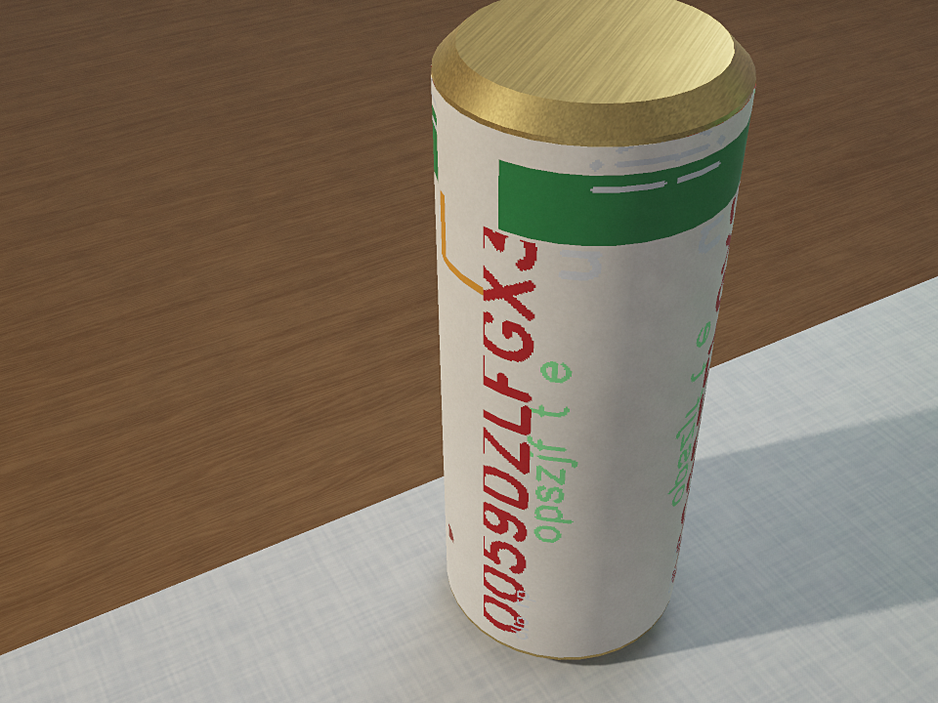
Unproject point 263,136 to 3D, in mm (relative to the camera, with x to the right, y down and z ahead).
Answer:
(-423, -443, 2323)

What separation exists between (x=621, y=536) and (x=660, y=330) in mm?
51

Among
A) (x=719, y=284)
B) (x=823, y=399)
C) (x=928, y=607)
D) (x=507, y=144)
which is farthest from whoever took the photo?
(x=823, y=399)

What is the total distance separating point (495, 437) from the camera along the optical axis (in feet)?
0.69

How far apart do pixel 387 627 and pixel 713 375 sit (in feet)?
0.41

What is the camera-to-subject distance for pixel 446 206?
0.19m

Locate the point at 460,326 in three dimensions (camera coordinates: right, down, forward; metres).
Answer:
(-0.001, -0.004, 0.202)

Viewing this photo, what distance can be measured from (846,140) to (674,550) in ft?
7.28

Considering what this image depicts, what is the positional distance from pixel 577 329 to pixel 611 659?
9.6 cm

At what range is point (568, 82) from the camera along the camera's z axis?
171 mm

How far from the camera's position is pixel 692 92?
169 millimetres

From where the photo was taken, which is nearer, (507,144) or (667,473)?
(507,144)

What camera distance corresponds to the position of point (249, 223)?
2.07 m

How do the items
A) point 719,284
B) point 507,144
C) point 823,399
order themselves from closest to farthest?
point 507,144 → point 719,284 → point 823,399

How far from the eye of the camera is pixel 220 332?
1815 millimetres

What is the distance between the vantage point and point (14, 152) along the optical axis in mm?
2278

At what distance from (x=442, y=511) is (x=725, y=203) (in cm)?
12.8

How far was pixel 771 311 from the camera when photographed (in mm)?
1845

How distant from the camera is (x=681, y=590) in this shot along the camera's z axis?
10.41 inches

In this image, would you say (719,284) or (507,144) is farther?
(719,284)

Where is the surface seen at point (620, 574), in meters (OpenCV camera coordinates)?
(0.031, 0.045, 0.230)

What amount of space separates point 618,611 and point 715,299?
0.246ft
